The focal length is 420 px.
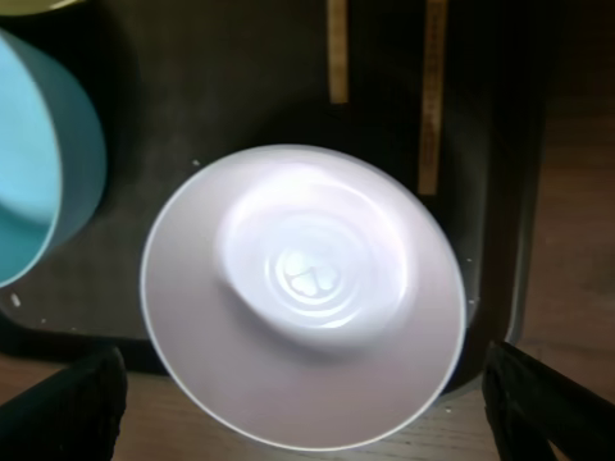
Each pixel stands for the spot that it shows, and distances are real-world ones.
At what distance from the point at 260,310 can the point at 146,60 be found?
12.7 cm

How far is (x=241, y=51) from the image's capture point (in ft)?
0.580

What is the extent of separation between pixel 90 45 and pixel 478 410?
25.1 cm

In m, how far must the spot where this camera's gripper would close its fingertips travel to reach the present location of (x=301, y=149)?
0.074

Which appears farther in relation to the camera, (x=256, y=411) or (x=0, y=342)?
(x=0, y=342)

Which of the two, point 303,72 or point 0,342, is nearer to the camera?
point 303,72

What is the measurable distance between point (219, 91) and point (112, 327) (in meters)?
0.140

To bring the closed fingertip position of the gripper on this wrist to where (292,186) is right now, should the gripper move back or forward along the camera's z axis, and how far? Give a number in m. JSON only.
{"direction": "forward", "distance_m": 0.066}

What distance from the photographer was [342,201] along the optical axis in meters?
0.169

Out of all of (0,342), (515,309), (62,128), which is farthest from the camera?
(0,342)

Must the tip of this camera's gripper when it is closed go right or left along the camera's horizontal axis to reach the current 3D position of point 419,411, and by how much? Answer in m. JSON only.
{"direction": "right", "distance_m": 0.043}

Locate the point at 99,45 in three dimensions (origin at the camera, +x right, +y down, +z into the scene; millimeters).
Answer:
(-96, -86, 188)

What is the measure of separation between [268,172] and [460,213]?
8.4cm

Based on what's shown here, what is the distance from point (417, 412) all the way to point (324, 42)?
14.8 cm

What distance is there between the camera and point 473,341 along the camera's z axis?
0.616 ft

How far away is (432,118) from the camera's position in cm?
16.8

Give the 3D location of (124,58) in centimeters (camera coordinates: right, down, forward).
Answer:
(-8.4, -7.9, 18.7)

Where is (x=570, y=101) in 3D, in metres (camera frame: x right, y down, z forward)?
(0.101, -0.049, 0.161)

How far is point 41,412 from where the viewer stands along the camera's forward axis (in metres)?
0.066

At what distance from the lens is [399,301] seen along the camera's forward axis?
0.588 feet

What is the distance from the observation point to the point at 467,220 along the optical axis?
0.581 ft

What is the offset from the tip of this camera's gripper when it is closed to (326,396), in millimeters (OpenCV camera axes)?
(11, 38, 86)

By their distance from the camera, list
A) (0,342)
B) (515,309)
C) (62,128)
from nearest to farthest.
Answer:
(62,128) → (515,309) → (0,342)

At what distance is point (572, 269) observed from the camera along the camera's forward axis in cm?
17.6

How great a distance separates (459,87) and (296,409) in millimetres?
149

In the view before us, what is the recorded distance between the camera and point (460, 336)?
141 mm
